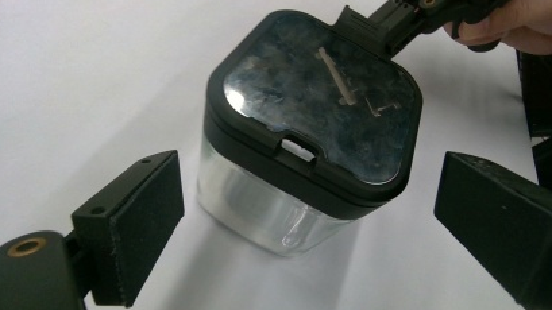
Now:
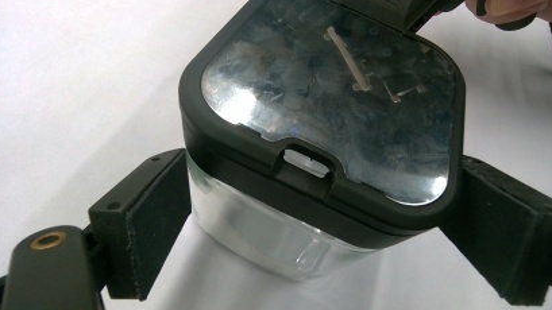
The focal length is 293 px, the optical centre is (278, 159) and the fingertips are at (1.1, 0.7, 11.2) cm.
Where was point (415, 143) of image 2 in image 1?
[379, 141]
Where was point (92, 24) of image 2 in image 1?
[109, 23]
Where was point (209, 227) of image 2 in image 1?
[213, 206]
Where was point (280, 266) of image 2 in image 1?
[270, 242]
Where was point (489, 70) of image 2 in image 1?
[460, 89]
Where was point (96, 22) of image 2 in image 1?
[113, 21]
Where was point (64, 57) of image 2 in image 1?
[83, 51]
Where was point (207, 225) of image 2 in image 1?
[210, 205]
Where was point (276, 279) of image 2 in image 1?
[266, 255]
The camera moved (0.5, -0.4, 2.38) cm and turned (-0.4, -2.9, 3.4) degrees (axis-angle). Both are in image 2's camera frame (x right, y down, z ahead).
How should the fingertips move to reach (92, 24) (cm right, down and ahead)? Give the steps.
Match in image 1: (109, 23)
Lens distortion: small
Without the rotation = (109, 23) rotated by (0.4, 2.9, -3.4) degrees = (120, 34)
Parallax in x = 120 − 92 = 28 px
Pixels from centre = 120 − 278 = -158 px
Depth = (focal length × move right − pixels from centre × move ahead) / parallax = (293 × 0.5 − (-158) × 2.38) / 28 = (146.5 − (-376.04)) / 28 = 522.54 / 28 = 18.7 cm
Right of the camera ≈ -12.0 cm
Down from the camera ≈ -8.7 cm
Offset = (right, down, depth) − fingertips = (-12.0, -8.7, 18.7) − (1.1, 0.7, 11.2) = (-13.1, -9.4, 7.5) cm
If I closed now, would that point be between the fingertips? no
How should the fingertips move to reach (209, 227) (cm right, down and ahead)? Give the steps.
Match in image 1: (213, 206)
Lens distortion: small
Without the rotation = (213, 206) rotated by (0.4, 2.9, -3.4) degrees = (231, 207)
Parallax in x = 231 − 209 = 22 px
Pixels from centre = 231 − 278 = -47 px
Depth = (focal length × move right − pixels from centre × move ahead) / parallax = (293 × 0.5 − (-47) × 2.38) / 22 = (146.5 − (-111.86)) / 22 = 258.36 / 22 = 11.7 cm
Right of the camera = (x − centre x) × depth / focal length = (209 − 278) × 11.7 / 293 = -2.8 cm
Down from the camera = (y − centre y) × depth / focal length = (227 − 159) × 11.7 / 293 = 2.7 cm
Offset = (right, down, depth) − fingertips = (-2.8, 2.7, 11.7) − (1.1, 0.7, 11.2) = (-3.9, 2.0, 0.5) cm
If I closed now, would that point be between the fingertips? no
